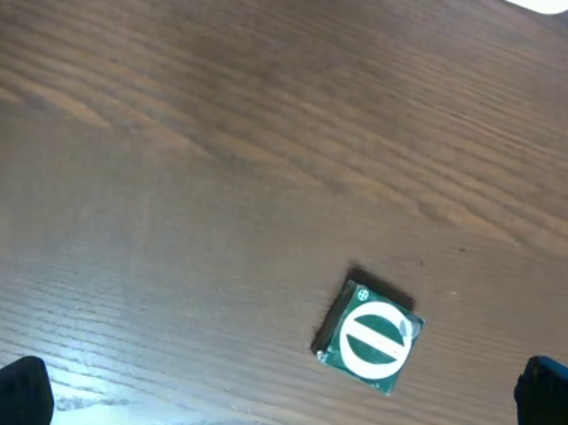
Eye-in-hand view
Query: How far does the green packet at (370, 329) sit to either side of the jaws? Answer in inches. Just the number. Use signs: + is right.
Result: 2.6
Query: Given the gripper's current pointing direction, how far ahead of the fingertips is the green packet at (370, 329)? Answer in inches. Just the number.
Result: 8.3
